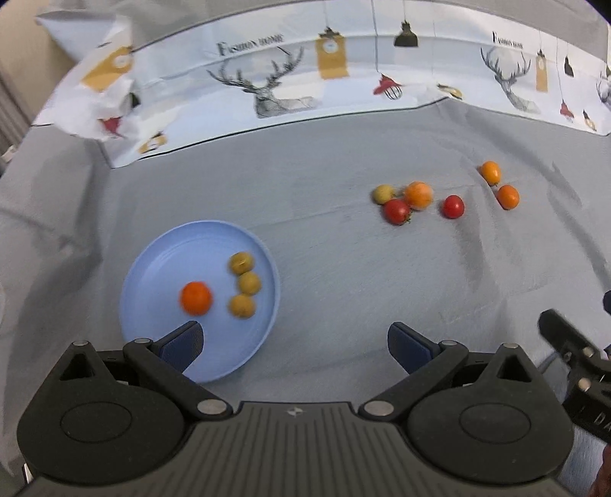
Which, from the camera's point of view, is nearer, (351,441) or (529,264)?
(351,441)

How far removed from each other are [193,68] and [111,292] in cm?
43.5

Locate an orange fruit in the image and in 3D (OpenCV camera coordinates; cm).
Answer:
[196,297], at (-10.8, 4.4, 28.5)

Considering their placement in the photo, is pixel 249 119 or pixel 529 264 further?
pixel 249 119

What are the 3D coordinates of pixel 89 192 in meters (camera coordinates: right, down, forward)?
(-0.316, -0.096, 0.339)

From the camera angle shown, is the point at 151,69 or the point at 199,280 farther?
the point at 151,69

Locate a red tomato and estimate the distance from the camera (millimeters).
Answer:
(396, 211), 332 millimeters

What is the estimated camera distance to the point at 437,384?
0.218 feet

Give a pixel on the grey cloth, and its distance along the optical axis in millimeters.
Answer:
[344, 275], 316 millimeters

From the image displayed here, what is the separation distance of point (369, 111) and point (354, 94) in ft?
0.20

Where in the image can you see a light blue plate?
[160, 264]

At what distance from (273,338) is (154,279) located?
165 millimetres

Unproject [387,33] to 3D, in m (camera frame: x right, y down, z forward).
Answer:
(0.178, -0.443, 0.418)

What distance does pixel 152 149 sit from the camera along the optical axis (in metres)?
0.45

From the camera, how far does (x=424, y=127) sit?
0.42 meters

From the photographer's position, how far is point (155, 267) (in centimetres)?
32.5

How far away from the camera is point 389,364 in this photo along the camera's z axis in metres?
0.26

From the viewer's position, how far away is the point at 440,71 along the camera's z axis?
0.47m

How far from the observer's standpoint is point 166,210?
1.259 ft

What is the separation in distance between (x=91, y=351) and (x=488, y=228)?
419mm

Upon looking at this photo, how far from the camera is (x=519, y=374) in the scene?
6.6cm
